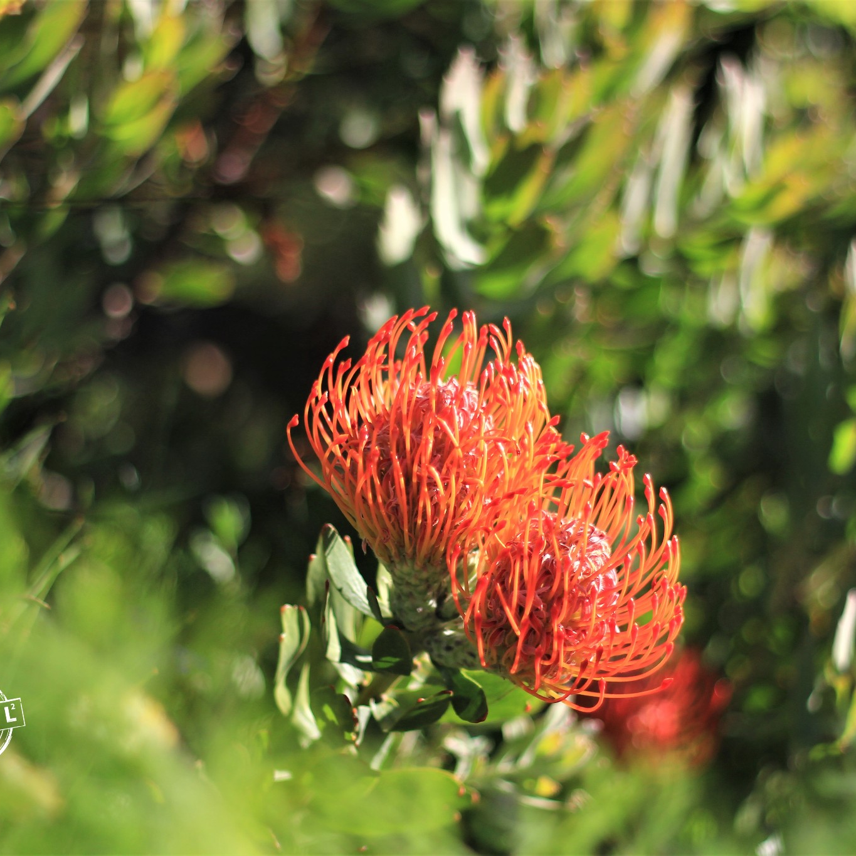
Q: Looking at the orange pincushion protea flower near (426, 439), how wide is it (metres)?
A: 0.092 metres
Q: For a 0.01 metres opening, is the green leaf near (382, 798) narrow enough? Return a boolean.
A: false
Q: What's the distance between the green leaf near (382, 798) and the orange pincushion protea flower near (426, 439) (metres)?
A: 0.128 metres
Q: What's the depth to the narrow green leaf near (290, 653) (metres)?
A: 0.323 metres
